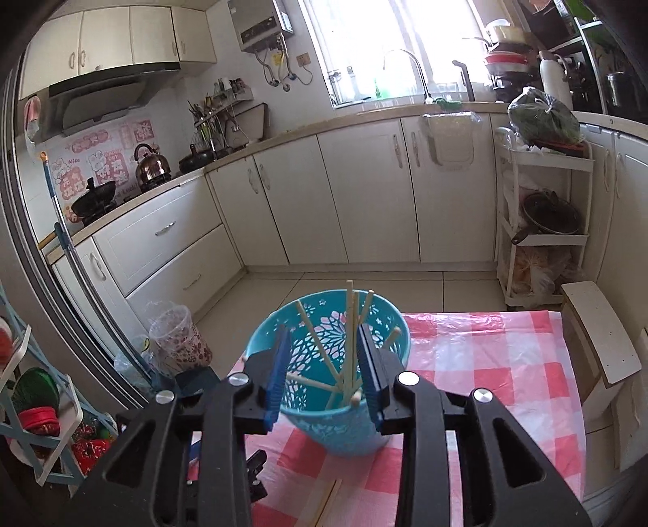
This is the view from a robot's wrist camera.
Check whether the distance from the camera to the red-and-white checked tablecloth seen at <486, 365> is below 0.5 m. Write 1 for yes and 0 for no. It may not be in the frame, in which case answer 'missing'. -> 1
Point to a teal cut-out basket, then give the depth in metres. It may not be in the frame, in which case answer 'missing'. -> <324, 422>, 0.142 m
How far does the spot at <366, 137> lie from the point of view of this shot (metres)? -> 0.896 m
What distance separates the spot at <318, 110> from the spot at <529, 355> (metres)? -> 1.620 m
